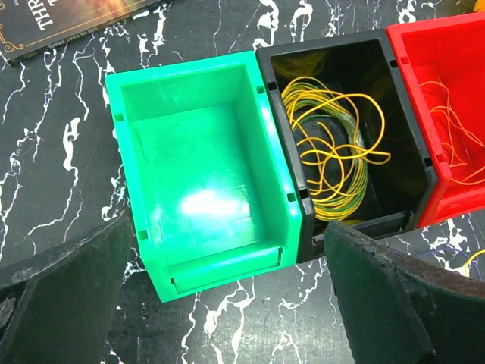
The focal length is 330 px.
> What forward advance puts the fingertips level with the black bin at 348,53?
Roughly 19.8 cm ahead of the tips.
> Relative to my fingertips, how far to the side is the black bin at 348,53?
Something like 10.9 cm right.
